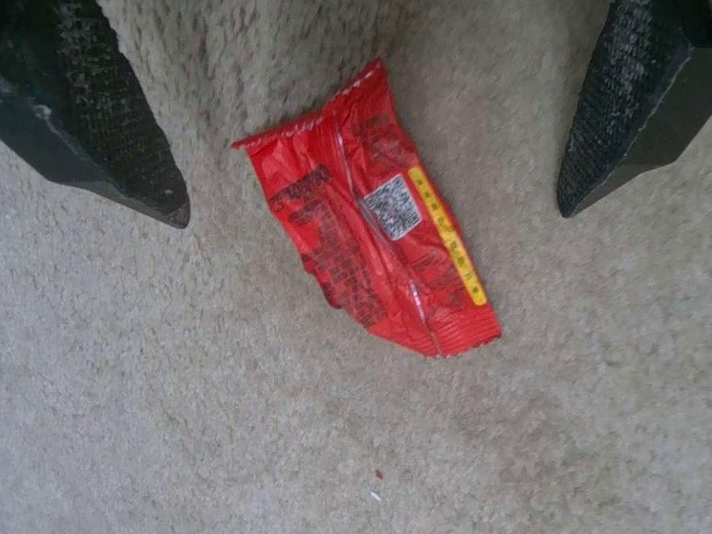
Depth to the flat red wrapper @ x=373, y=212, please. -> about 0.139 metres
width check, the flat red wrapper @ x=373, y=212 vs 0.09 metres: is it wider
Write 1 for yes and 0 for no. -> 0
